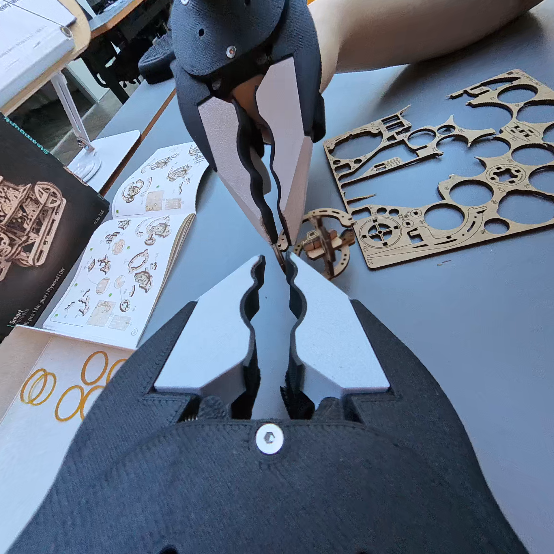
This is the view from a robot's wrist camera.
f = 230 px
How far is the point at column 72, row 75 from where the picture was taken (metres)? 3.201
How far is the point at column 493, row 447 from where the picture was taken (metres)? 0.111
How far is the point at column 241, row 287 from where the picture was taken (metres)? 0.103
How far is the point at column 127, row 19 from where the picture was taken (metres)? 1.710
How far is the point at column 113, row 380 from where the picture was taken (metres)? 0.066
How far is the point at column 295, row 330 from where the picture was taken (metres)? 0.082
